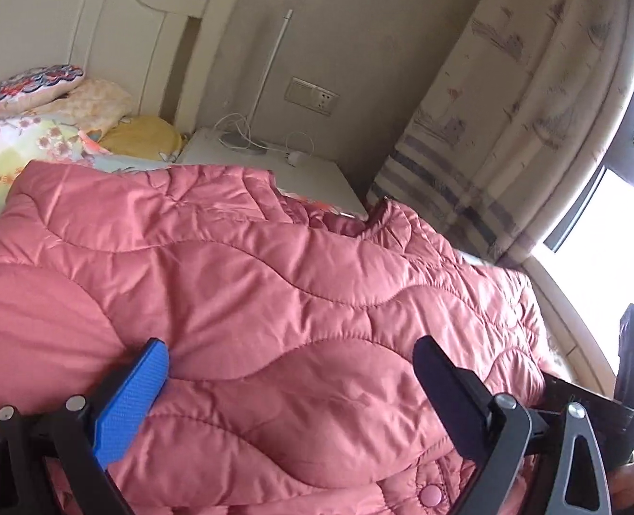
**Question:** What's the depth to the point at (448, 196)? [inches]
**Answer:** Its depth is about 29.3 in.

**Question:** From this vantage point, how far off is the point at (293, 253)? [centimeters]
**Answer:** 17.0 cm or so.

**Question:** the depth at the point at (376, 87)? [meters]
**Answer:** Maybe 0.906 m.

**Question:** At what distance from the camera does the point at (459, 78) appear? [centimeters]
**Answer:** Depth: 66.2 cm.

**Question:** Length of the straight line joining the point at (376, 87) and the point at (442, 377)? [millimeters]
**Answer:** It comes to 1052 mm.

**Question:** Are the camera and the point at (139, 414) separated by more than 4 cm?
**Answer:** Yep

